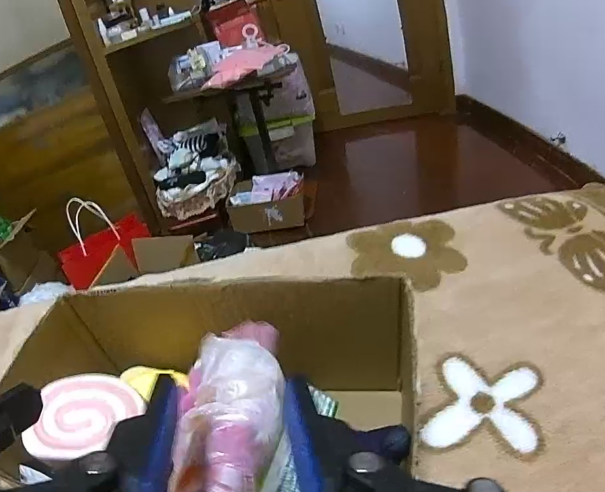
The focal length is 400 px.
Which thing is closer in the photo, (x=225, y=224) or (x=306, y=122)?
(x=225, y=224)

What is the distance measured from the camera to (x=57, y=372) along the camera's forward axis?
0.239 meters

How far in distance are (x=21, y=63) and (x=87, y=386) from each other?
1.277m

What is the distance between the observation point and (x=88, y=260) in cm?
82.3

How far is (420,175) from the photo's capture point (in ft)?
4.935

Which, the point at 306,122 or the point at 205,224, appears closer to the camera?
the point at 205,224

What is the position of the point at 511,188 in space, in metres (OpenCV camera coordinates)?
(0.789, -0.227, 1.358)

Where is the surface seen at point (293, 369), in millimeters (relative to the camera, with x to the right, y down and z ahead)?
(-5, 85, 269)

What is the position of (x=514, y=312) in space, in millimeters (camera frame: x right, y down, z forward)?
(179, 50, 301)

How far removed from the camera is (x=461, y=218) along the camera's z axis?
0.418 m

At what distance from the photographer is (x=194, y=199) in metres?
1.206

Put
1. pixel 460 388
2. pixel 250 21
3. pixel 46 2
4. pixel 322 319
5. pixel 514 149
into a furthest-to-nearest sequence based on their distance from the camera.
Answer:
pixel 514 149 > pixel 250 21 > pixel 46 2 > pixel 460 388 > pixel 322 319

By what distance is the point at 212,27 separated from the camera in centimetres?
143.0

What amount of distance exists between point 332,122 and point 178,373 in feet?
5.853

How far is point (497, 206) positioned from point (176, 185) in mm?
1012

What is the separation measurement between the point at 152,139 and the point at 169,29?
1.337 ft

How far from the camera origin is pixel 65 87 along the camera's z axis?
113.7 cm

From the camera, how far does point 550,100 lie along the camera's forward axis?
4.239 feet

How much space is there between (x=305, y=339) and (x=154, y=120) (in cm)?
136.6

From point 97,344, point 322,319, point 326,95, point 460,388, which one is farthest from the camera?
point 326,95

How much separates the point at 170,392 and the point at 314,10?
6.109ft

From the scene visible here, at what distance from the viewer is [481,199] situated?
1.321m

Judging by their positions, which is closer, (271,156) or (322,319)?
(322,319)
